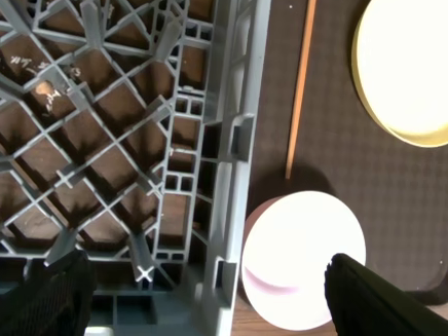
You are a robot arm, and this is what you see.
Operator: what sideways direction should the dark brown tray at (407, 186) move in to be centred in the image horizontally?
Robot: left
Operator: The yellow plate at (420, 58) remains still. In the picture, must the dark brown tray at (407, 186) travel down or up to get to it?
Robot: up
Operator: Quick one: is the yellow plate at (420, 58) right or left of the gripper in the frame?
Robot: right
